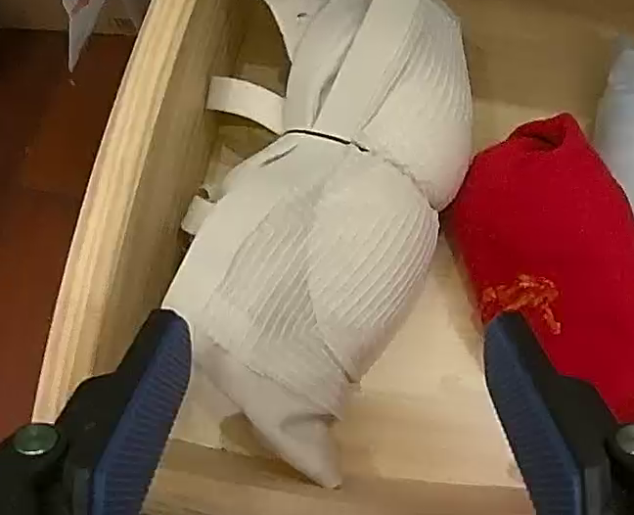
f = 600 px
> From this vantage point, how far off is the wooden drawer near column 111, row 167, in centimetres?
Close to 16.7 centimetres.
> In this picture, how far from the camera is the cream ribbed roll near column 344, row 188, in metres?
The cream ribbed roll near column 344, row 188 sits about 0.178 metres away.
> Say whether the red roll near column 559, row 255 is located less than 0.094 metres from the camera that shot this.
No.
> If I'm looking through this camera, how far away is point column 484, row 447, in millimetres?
Depth: 219 millimetres.
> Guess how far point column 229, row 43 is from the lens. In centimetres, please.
It's 23.3 centimetres away.
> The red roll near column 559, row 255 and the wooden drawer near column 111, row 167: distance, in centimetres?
My estimate is 14.1 centimetres.
